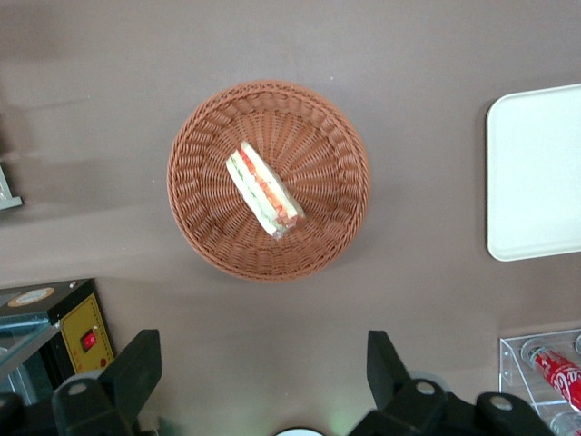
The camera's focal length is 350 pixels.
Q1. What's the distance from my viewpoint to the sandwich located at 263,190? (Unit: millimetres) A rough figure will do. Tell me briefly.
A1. Estimated at 472 mm.

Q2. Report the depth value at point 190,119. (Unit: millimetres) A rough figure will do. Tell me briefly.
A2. Around 484 mm.

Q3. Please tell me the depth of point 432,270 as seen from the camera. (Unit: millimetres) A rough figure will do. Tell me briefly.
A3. Roughly 597 mm.

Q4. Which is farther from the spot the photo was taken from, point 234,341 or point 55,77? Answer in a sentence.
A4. The more distant is point 234,341.

